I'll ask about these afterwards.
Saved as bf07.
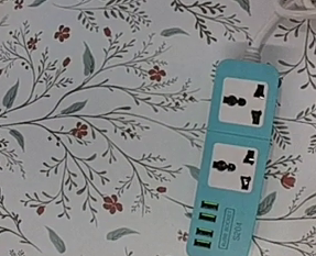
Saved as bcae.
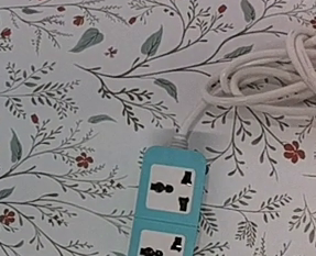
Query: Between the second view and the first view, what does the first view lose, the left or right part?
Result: right
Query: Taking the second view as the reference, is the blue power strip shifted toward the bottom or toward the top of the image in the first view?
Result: toward the top
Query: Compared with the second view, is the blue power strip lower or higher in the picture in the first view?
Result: higher
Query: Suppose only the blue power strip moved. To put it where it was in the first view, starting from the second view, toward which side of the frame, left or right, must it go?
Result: right
